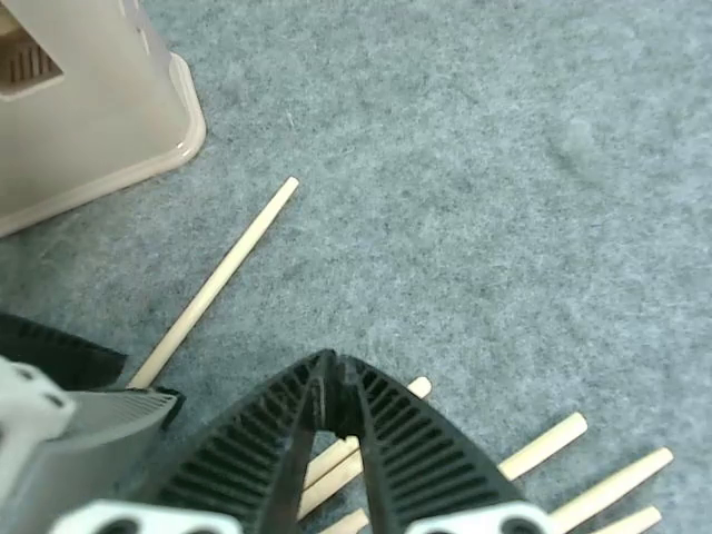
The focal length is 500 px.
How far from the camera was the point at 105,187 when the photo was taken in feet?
0.702

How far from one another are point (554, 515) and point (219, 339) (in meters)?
0.121

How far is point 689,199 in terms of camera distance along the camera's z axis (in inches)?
7.15

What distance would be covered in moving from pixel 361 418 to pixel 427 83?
164mm

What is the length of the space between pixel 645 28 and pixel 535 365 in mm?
161

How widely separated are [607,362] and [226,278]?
135 millimetres

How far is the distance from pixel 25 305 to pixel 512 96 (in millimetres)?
214

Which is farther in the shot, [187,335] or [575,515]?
[187,335]

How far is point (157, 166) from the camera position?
0.215 meters

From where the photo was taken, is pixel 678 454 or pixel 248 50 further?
pixel 248 50

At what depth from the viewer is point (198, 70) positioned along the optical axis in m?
0.241

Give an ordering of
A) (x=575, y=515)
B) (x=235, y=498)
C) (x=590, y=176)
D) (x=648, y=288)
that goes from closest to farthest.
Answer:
(x=235, y=498)
(x=575, y=515)
(x=648, y=288)
(x=590, y=176)

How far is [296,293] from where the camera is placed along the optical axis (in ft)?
0.604

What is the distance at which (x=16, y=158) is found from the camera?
0.616 ft

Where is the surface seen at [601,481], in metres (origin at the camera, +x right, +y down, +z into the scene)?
(0.068, 0.063, 0.148)

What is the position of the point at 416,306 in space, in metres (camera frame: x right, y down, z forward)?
(0.017, 0.014, 0.176)

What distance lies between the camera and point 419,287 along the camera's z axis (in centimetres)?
17.9

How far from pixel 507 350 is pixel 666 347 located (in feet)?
0.163

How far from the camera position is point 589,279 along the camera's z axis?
0.173 metres

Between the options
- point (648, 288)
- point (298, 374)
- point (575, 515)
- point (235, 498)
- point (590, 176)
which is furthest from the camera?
point (590, 176)

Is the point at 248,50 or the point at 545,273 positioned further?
the point at 248,50

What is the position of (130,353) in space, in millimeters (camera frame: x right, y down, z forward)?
(-86, 31, 182)

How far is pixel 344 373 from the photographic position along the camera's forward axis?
115mm
